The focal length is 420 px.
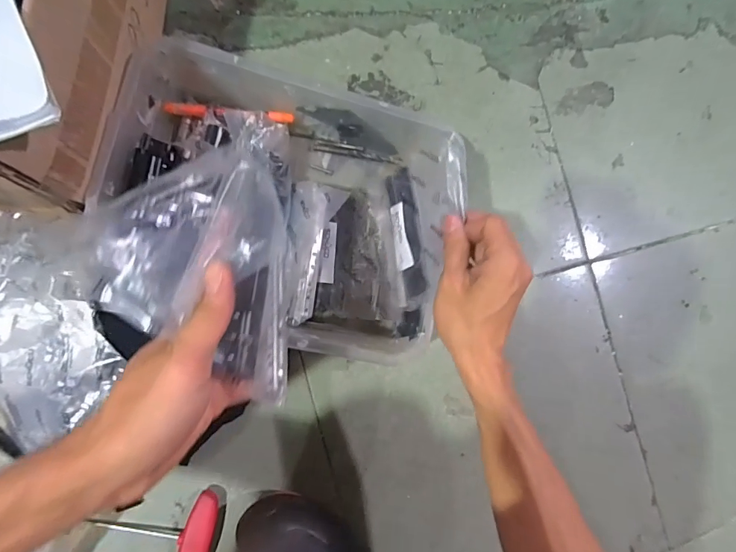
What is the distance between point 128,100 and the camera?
0.408 m

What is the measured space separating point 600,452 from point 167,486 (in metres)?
0.524

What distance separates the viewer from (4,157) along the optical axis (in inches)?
11.58

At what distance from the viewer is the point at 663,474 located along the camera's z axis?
54.5 cm

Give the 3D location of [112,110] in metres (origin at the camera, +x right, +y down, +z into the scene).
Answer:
(-0.234, -0.152, 0.402)

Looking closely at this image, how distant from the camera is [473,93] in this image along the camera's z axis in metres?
0.543

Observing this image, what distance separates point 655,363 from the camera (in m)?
0.554

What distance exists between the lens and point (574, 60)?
56.3cm

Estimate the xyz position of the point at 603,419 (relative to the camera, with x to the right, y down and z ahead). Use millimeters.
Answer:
(314, 191, 550)

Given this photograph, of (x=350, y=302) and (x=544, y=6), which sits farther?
(x=544, y=6)

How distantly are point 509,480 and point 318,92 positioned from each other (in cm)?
40.1

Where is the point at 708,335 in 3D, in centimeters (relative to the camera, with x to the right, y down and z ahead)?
(48.3, 8.4, 57.9)

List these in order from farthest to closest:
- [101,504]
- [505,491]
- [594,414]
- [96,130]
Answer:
[594,414]
[96,130]
[505,491]
[101,504]

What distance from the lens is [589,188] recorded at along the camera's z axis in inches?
22.06

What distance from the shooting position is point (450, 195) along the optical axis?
1.241ft

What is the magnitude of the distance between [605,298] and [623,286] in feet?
0.096

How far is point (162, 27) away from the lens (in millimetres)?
468

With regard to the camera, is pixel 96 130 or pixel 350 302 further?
pixel 350 302

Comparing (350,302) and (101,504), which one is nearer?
(101,504)

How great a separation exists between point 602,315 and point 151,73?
601 mm

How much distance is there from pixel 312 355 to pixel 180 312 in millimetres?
270

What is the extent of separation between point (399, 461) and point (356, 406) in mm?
86

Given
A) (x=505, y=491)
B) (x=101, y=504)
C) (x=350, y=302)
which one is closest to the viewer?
(x=101, y=504)
